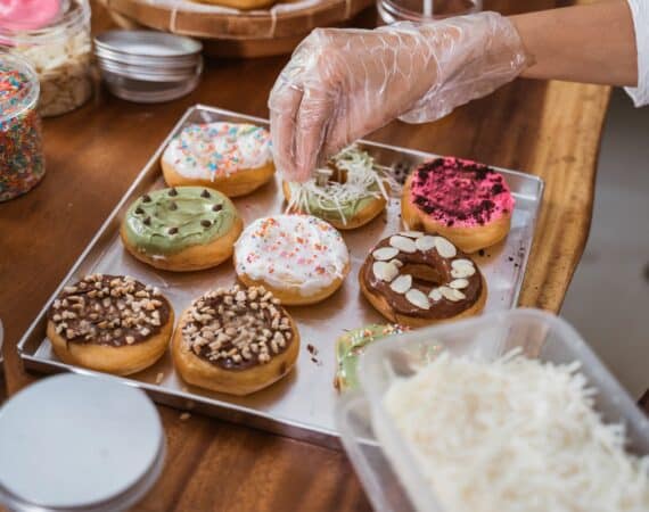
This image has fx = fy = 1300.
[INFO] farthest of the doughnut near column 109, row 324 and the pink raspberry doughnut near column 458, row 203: the pink raspberry doughnut
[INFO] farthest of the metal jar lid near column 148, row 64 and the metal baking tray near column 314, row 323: the metal jar lid
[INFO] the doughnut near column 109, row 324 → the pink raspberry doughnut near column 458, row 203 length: 11 inches
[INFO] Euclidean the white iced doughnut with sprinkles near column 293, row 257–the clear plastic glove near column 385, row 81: 6 inches
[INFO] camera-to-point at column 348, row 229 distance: 39 inches
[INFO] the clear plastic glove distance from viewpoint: 37 inches
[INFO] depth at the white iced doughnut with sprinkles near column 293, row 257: 37 inches
